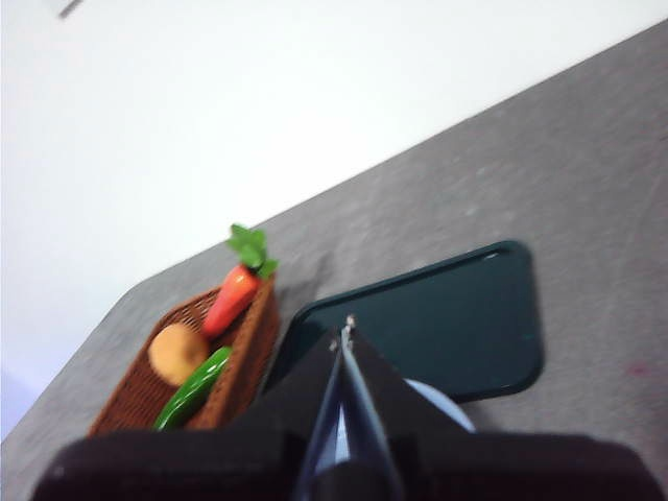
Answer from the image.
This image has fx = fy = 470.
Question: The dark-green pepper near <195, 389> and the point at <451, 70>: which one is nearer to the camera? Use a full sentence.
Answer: Of the dark-green pepper near <195, 389> and the point at <451, 70>, the lower depth value goes to the dark-green pepper near <195, 389>.

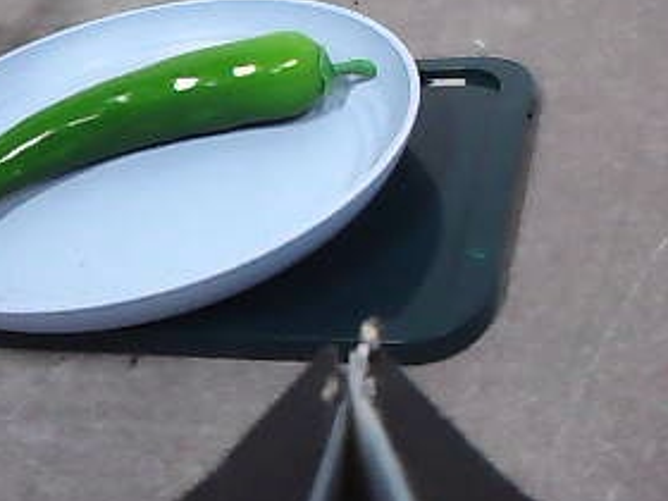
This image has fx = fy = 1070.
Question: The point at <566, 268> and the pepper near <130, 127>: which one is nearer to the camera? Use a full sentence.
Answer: Of the point at <566, 268> and the pepper near <130, 127>, the lower depth value goes to the point at <566, 268>.

